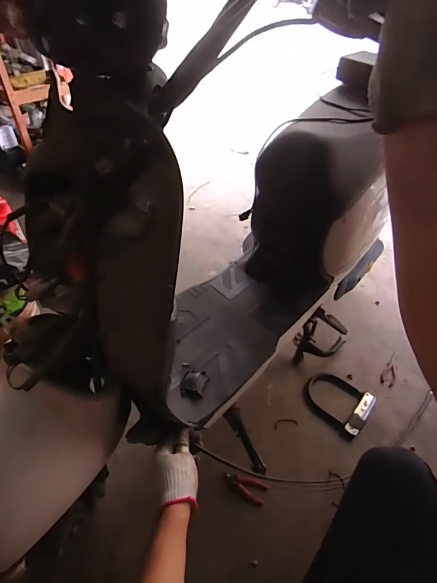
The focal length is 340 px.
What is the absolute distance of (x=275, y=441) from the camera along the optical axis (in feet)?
3.506

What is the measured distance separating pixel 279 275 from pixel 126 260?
0.586 metres

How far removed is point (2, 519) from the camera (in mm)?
458

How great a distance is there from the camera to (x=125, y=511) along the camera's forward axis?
87.7 cm

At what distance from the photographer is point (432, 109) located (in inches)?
7.95

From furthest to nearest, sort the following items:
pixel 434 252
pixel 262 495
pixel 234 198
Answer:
pixel 234 198, pixel 262 495, pixel 434 252

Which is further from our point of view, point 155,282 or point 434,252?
point 155,282

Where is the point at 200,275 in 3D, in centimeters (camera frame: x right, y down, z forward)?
(-8.8, -8.2, 171.4)

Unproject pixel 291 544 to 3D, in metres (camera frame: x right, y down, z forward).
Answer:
(0.178, 0.620, 0.833)

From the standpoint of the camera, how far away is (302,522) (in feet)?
2.818

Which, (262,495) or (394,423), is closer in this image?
(262,495)

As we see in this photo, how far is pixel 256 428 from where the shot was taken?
1090 mm

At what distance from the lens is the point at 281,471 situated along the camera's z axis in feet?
3.336

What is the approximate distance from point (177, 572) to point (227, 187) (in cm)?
220.0

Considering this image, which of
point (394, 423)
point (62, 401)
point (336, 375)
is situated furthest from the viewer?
point (336, 375)

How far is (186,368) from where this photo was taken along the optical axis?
0.799m

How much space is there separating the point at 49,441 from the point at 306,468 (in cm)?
79.4

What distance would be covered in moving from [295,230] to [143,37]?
1.906 feet

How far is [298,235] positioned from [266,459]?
26.96 inches

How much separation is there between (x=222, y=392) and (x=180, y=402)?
9.6 cm

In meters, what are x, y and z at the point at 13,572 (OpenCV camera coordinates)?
(-0.414, 0.567, 0.688)

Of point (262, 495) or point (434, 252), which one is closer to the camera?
point (434, 252)

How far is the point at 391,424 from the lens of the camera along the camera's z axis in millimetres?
1098
